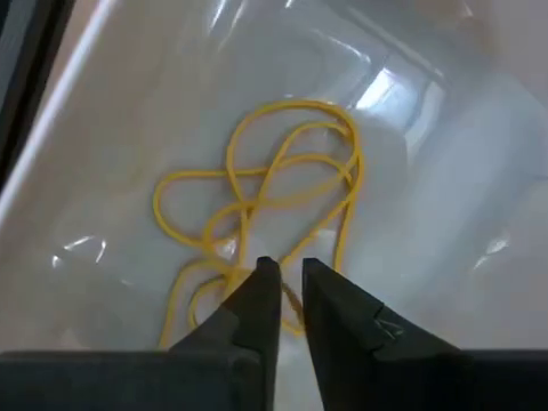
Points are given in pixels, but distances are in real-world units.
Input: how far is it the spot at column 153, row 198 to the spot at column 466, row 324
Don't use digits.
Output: Fourteen centimetres
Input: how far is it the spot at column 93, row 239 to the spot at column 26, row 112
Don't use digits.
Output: Five centimetres
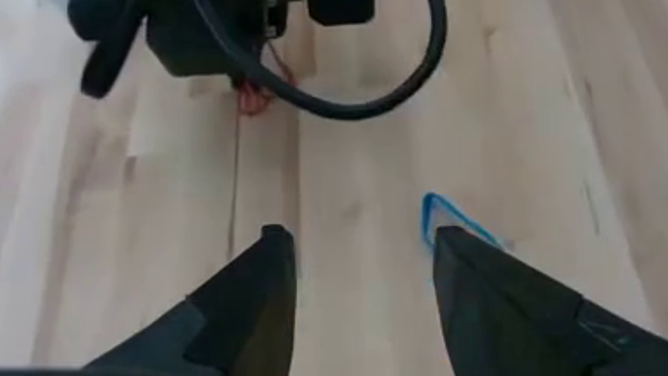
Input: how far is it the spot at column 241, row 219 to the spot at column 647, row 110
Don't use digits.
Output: Twenty-five centimetres
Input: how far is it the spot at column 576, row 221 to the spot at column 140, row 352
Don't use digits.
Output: Thirty centimetres
